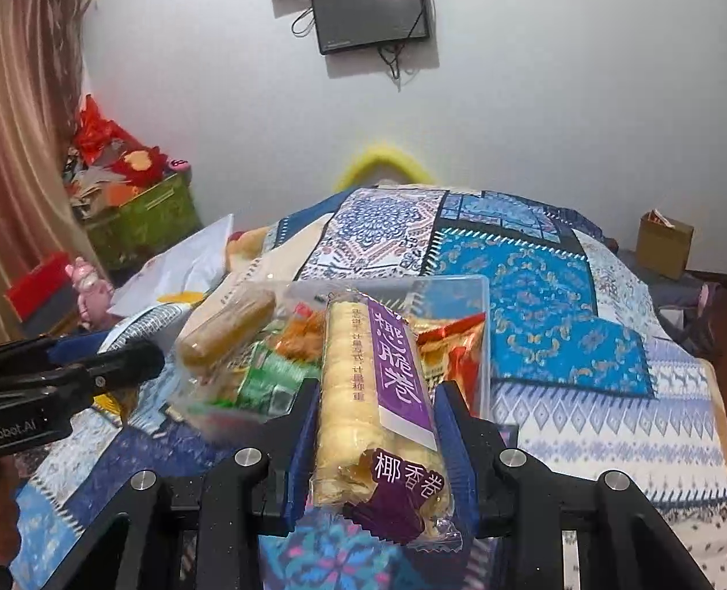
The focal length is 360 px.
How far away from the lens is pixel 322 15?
957 mm

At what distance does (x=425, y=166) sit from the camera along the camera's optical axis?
129.2cm

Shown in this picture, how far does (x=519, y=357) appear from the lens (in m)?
0.301

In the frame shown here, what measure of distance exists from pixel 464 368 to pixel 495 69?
1.198m

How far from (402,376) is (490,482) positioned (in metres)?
0.051

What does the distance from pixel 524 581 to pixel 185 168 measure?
188.5 cm

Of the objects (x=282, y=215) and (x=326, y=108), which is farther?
(x=282, y=215)

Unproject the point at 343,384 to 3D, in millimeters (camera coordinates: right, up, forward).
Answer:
(-6, -27, 104)

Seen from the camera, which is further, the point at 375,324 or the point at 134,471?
the point at 134,471

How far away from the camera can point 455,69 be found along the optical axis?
40.81 inches

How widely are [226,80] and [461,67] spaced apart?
3.182 feet

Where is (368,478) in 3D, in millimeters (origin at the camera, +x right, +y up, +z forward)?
(1, -47, 83)

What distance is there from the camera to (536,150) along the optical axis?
1.121 metres

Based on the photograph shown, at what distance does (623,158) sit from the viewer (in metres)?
1.005

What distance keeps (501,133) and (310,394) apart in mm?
1301

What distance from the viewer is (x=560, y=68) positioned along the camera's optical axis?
2.972 ft

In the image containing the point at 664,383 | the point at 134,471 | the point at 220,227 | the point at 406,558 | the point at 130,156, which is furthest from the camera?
the point at 130,156

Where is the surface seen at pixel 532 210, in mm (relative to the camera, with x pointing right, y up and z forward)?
(311, 159, 594)

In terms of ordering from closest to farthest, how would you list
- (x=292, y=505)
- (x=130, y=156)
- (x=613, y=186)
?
(x=292, y=505) → (x=613, y=186) → (x=130, y=156)

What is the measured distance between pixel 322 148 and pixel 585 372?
1327mm

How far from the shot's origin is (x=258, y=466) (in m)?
0.073

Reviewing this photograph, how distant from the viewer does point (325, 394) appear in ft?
0.343

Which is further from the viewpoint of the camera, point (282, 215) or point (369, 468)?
point (282, 215)
